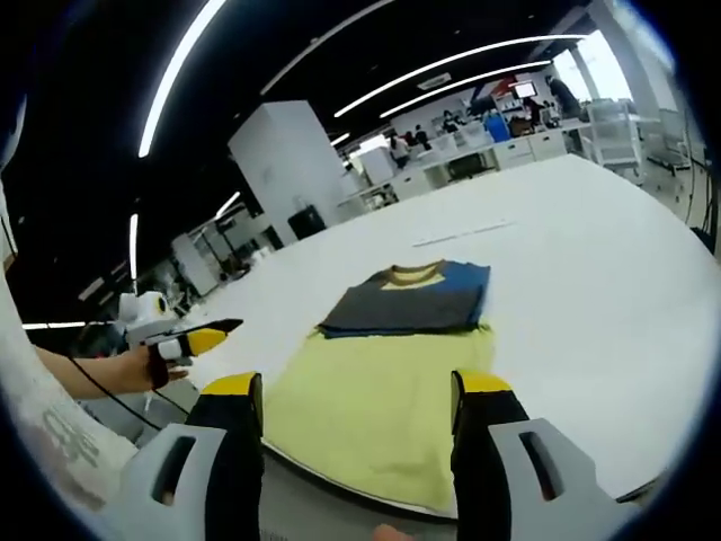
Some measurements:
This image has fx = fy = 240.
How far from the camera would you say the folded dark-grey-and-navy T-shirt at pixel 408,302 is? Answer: about 42.5 centimetres
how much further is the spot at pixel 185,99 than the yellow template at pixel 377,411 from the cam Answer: about 148.7 centimetres
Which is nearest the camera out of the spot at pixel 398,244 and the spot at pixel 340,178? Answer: the spot at pixel 398,244
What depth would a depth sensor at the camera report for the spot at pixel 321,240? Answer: about 131.5 centimetres
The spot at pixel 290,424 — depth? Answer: about 29.2 centimetres
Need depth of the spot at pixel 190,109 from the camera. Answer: about 198.8 centimetres
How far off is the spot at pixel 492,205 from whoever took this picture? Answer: about 61.9 centimetres
